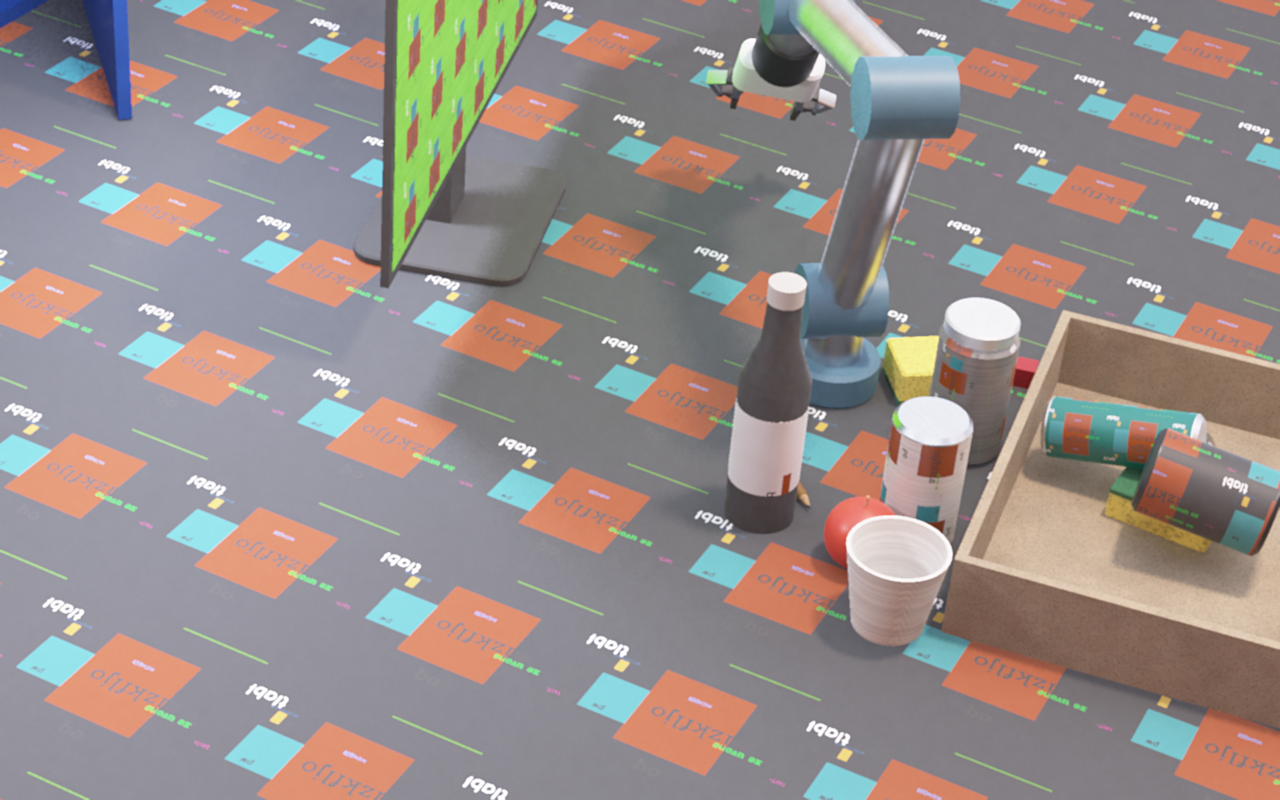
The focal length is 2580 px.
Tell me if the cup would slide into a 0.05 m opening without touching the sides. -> no
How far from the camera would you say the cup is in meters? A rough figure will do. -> 2.1 m
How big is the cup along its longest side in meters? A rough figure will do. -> 0.1 m
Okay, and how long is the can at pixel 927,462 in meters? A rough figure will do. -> 0.1 m
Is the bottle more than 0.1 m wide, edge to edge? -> no
